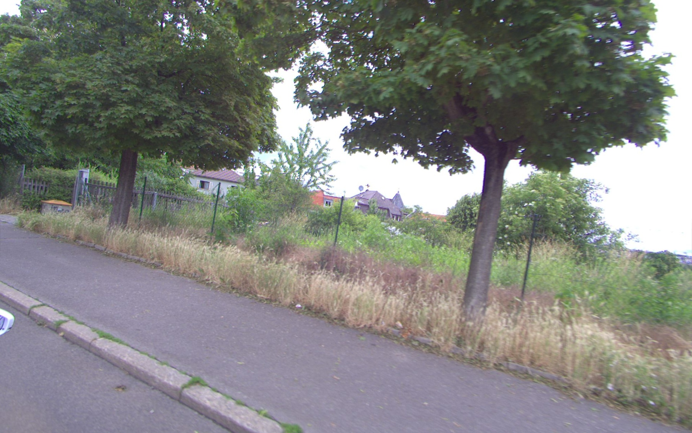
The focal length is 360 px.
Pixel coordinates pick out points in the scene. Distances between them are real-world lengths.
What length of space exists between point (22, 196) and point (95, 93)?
34.2 ft

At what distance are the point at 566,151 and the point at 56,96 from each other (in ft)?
26.5

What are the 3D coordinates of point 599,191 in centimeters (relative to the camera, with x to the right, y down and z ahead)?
(959, -129, 1352)

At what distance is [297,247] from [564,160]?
4637 mm

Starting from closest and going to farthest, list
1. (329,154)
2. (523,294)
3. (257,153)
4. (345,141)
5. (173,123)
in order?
1. (345,141)
2. (523,294)
3. (173,123)
4. (257,153)
5. (329,154)

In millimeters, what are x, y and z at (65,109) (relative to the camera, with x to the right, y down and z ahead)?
(-5052, -2016, 6380)

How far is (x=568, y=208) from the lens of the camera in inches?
541

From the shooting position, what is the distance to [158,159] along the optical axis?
7661 mm

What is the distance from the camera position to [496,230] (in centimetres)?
424

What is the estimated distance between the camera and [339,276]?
600 centimetres

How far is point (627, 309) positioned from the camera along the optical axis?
5248 millimetres

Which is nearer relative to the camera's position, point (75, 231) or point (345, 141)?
point (345, 141)

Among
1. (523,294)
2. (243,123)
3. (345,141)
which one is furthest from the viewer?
(243,123)

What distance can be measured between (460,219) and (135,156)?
56.1m

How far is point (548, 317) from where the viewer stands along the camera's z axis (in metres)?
4.47

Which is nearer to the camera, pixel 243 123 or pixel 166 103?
pixel 166 103

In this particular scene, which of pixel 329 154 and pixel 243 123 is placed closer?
pixel 243 123

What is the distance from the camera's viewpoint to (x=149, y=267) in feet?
21.9

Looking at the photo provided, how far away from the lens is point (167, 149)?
658 cm

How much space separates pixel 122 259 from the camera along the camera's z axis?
7191mm

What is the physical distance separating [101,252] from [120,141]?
99.0 inches

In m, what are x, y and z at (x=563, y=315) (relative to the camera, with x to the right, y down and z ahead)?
(2.63, 1.04, 4.32)

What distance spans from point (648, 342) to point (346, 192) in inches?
673
